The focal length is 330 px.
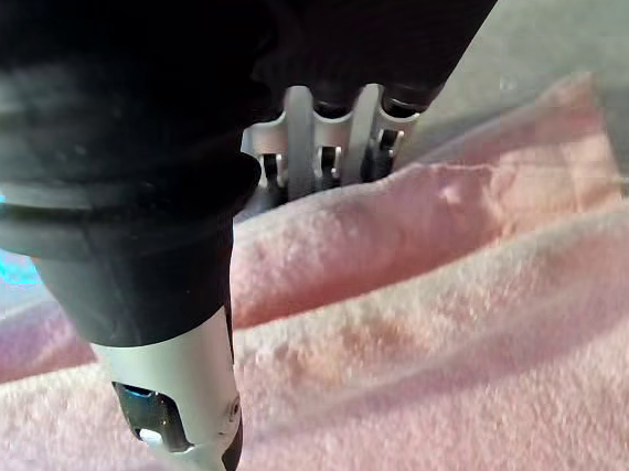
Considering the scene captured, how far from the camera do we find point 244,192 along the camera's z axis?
0.198 ft

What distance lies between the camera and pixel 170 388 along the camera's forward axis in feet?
0.22

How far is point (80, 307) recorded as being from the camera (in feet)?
0.19

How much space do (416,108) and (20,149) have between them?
9.7 cm

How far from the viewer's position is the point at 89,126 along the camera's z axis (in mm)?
44

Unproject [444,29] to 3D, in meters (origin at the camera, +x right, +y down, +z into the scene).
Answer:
(0.026, -0.042, 0.068)

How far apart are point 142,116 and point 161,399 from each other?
0.179 ft

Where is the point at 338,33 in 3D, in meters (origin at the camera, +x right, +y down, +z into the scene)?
(0.005, -0.039, 0.065)

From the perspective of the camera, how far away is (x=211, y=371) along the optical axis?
0.07m

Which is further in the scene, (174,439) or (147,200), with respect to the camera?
(174,439)

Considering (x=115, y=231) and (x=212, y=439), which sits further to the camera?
(x=212, y=439)

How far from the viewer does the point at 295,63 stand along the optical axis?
0.231 ft

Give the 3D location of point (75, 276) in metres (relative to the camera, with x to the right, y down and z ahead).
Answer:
(-0.039, 0.007, 0.054)

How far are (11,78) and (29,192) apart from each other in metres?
0.01

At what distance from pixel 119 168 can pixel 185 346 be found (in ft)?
0.12

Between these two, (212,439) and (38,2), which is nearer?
(38,2)

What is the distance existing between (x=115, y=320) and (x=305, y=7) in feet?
0.21

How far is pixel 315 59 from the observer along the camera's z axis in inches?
2.81

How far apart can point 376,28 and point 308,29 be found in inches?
0.55

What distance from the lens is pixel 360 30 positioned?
0.07 m

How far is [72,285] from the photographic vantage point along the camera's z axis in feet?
0.18
